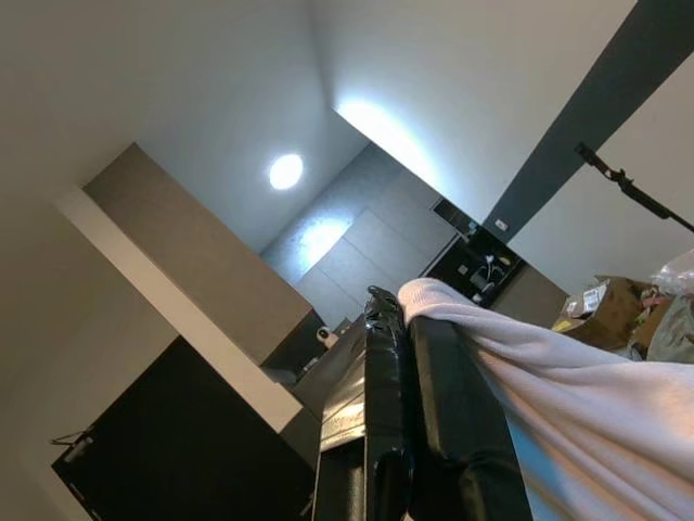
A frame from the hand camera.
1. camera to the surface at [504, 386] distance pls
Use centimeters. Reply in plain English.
Seen from the camera, the surface at [504, 386] lies at a depth of 9.3 centimeters.
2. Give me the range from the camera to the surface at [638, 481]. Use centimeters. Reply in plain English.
From where the picture was taken, the surface at [638, 481] is about 8.0 centimeters away.
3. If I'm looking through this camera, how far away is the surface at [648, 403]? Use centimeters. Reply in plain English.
From where the picture was taken, the surface at [648, 403] is about 8.4 centimeters away.
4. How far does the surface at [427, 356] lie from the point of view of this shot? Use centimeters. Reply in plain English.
The distance from the camera to the surface at [427, 356] is 7.2 centimeters.
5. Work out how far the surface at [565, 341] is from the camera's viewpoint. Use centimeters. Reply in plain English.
From the look of it, the surface at [565, 341] is 9.3 centimeters from the camera.
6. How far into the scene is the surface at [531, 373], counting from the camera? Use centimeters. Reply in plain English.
The scene depth at the surface at [531, 373] is 9.1 centimeters.
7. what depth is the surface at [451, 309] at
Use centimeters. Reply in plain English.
The surface at [451, 309] sits 9.2 centimeters from the camera.
